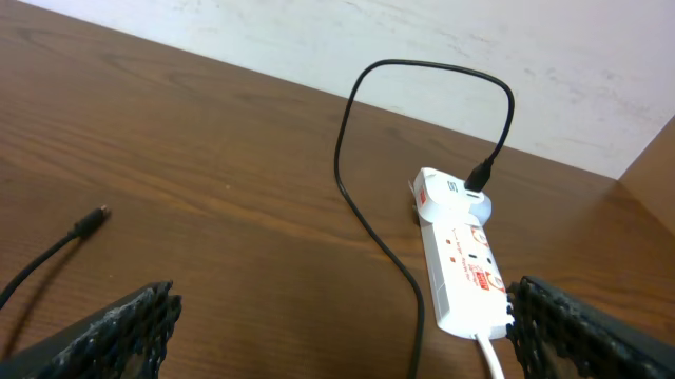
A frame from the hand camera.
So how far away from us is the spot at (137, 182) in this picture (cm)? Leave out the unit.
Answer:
30.8
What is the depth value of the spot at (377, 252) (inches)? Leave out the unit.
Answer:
12.5
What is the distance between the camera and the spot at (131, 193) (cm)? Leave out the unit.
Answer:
29.6
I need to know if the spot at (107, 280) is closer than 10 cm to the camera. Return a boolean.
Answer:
False
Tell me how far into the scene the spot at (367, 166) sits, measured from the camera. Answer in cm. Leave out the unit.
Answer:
42.8
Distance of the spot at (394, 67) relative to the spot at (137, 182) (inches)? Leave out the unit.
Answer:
16.5
